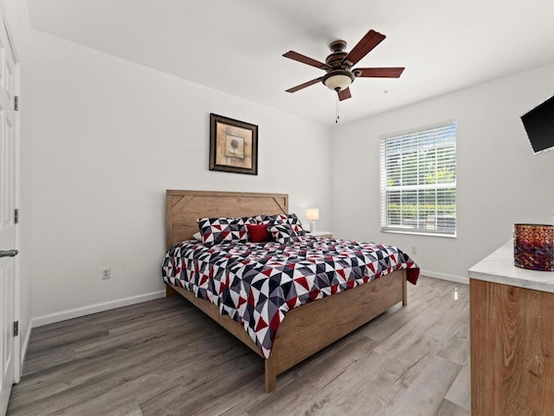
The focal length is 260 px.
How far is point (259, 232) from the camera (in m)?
3.190
